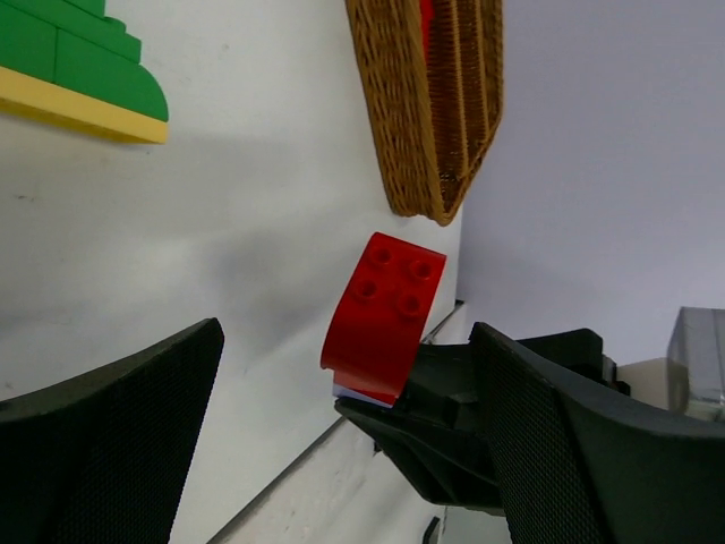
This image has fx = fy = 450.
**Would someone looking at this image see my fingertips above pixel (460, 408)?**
yes

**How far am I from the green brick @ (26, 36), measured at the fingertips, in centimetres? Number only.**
14

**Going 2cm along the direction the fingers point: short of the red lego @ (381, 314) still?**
no

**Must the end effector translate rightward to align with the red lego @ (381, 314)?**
yes

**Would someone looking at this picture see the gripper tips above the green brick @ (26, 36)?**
no

